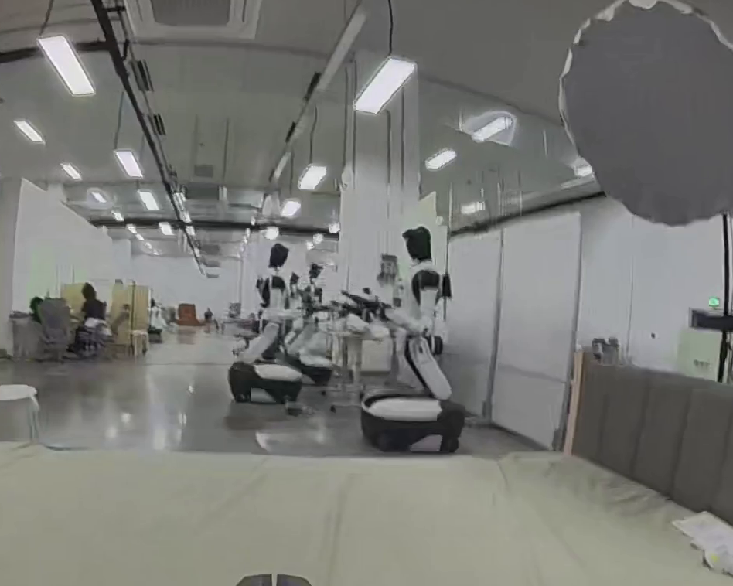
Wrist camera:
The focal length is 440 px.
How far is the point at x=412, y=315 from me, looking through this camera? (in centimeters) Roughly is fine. 303 centimeters
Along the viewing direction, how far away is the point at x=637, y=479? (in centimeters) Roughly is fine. 114 centimeters
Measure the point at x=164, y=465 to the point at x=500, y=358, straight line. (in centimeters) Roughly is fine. 337 centimeters
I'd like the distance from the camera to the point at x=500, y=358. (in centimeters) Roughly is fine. 387 centimeters
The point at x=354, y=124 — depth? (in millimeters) 6997 millimeters
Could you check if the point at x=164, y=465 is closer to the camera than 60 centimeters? no
